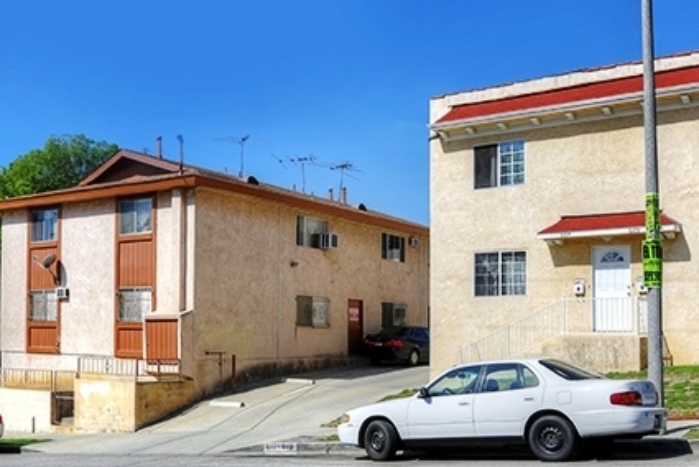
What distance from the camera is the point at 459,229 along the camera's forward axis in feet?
77.4

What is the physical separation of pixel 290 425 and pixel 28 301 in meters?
14.7

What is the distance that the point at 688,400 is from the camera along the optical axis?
16.0 meters

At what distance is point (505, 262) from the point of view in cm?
2294

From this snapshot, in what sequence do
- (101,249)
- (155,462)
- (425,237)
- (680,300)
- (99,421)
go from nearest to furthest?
(155,462), (680,300), (99,421), (101,249), (425,237)

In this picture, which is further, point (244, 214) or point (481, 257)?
point (244, 214)

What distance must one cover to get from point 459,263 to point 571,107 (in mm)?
4782

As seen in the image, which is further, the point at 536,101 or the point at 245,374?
the point at 245,374

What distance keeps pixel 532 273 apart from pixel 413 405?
9.66 metres

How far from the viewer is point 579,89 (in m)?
22.3

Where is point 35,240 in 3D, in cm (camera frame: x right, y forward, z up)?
(-1055, 3146, -25)

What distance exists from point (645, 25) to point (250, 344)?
55.9ft

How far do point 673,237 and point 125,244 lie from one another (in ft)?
52.4

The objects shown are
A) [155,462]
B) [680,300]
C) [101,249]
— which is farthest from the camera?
[101,249]

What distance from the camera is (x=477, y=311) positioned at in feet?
76.1

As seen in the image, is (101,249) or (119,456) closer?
(119,456)

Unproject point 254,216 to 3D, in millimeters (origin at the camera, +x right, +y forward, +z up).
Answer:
(-2944, 28918, 531)

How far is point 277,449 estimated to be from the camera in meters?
16.8

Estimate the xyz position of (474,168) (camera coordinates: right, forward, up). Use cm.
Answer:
(315, 2361, 163)

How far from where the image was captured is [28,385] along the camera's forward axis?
2957cm

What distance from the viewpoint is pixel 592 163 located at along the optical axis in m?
21.9

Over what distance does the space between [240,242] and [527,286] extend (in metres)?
9.51

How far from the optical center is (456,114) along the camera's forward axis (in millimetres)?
23774
